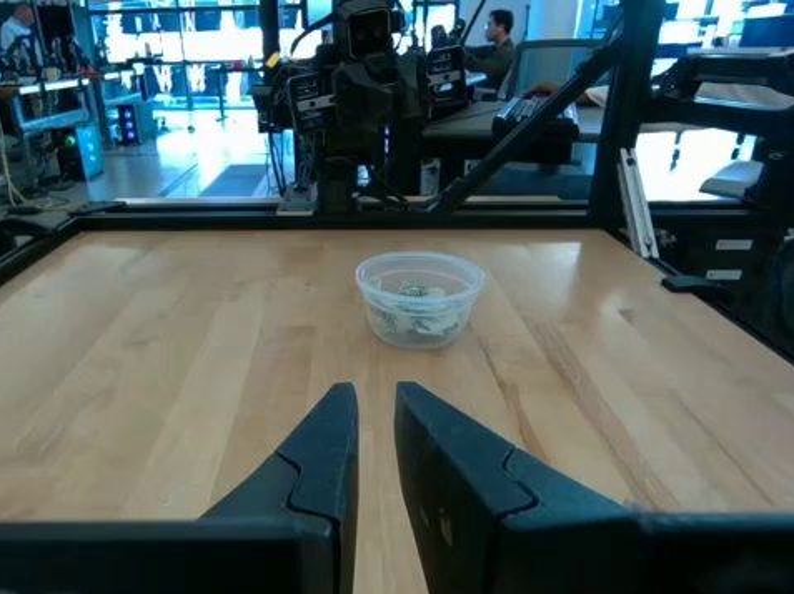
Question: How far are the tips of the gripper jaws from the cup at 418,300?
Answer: ~31.2 cm

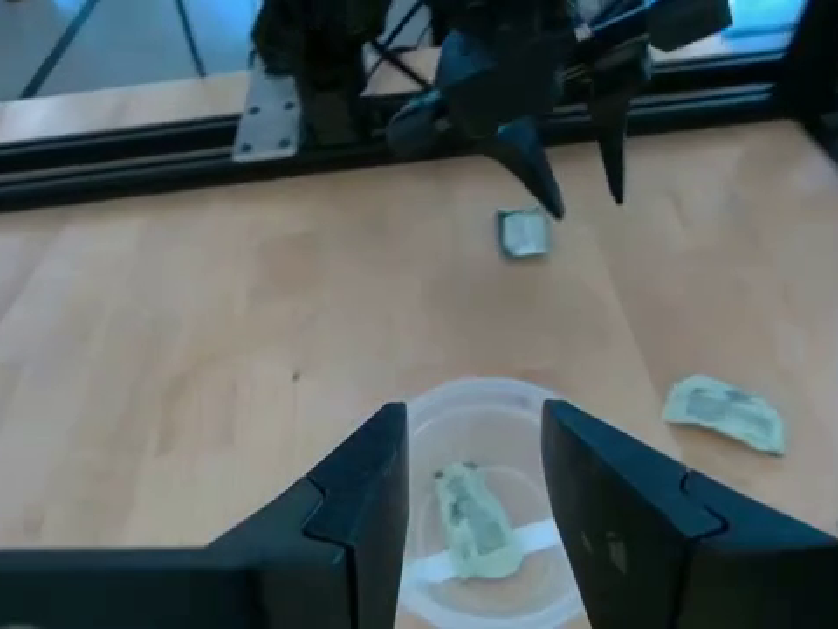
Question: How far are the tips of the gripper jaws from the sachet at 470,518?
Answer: ~16.2 cm

